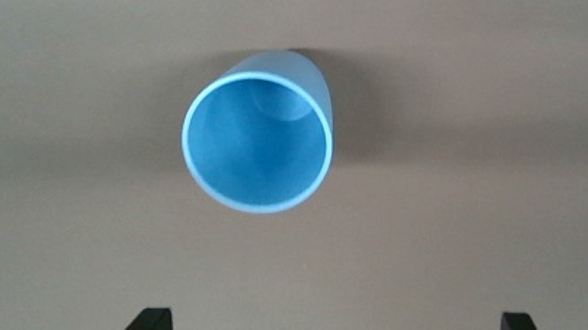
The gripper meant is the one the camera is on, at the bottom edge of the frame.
the light blue cup @ (257,128) horizontal side vs hand: left
the light blue cup @ (257,128) ahead of fingertips along the gripper's pointing direction: 22.1 cm
required vertical TCP shift to the light blue cup @ (257,128), wrist frame: 2.9 cm up
